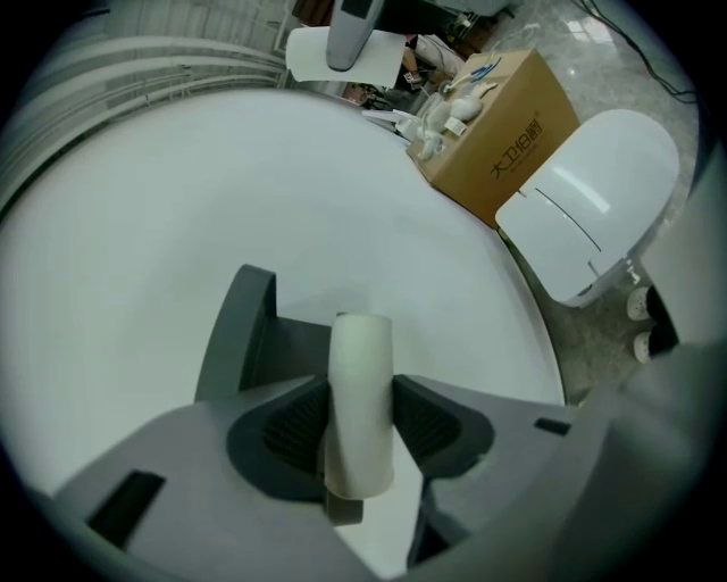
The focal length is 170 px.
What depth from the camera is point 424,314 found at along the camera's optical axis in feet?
0.87

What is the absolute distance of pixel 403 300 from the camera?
264 mm

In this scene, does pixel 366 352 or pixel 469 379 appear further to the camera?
pixel 469 379

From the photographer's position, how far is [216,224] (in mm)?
192

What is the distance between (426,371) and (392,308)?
10.0cm

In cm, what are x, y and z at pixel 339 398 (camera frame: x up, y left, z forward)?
(-6.3, 1.5, 9.0)

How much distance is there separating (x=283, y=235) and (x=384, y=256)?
16.9cm

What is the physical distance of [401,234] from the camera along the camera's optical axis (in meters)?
0.35

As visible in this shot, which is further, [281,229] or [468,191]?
[468,191]

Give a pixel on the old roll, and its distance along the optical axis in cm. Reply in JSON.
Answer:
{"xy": [360, 393], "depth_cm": 8.9}

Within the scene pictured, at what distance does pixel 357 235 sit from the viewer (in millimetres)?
297

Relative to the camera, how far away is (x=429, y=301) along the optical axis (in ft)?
0.94

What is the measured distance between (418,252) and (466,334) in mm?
186

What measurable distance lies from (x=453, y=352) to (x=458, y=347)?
0.02 m

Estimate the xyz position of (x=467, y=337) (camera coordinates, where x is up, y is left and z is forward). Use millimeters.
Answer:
(-85, -187, 279)

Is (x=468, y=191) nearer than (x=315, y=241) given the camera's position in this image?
No

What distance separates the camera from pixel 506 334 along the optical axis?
13.32 inches

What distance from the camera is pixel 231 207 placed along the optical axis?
0.22 m
